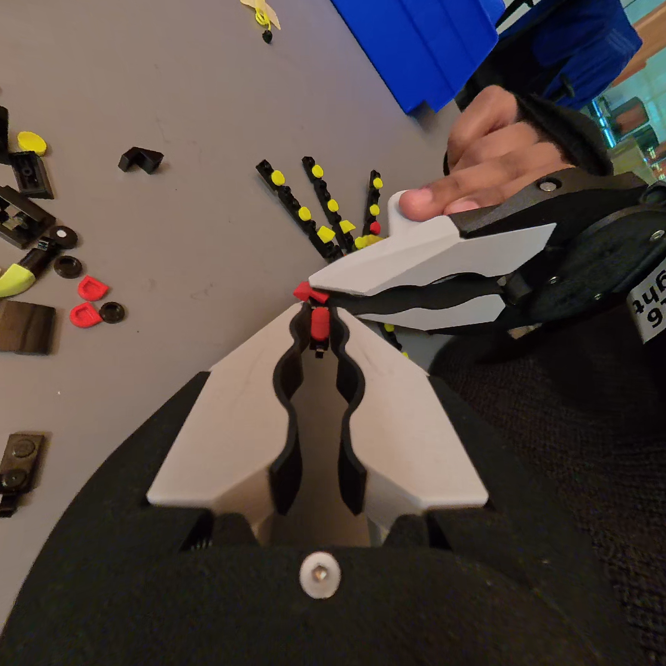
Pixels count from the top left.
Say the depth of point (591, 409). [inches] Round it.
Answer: approx. 7 in
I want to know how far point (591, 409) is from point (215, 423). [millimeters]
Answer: approx. 199 mm
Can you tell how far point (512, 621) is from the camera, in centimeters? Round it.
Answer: approx. 5 cm
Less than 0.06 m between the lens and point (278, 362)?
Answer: no
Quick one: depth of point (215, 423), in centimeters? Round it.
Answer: approx. 8 cm
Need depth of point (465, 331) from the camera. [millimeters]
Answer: approx. 196 mm
